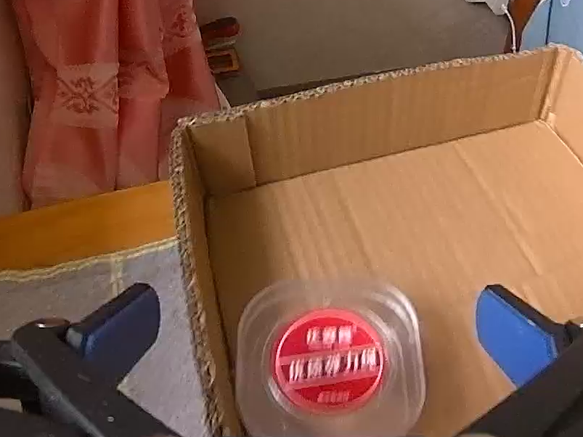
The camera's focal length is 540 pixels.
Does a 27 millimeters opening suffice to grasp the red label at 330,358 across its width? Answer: No.
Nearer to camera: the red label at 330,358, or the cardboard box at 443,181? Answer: red label
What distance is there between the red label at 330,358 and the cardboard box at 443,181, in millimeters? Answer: 160
